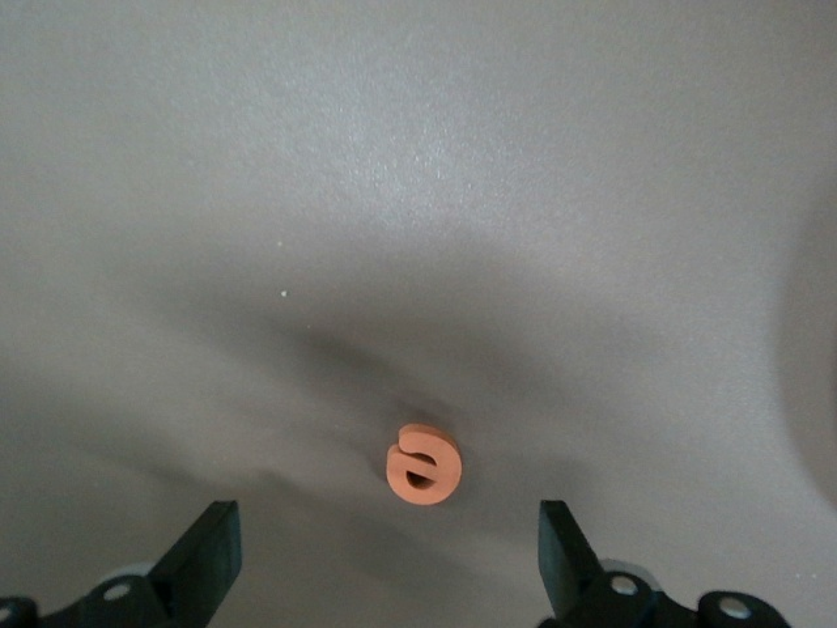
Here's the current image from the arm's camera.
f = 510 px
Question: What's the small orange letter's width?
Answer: Roughly 1.0 in.

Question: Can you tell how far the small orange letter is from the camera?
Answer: Roughly 6.7 in.

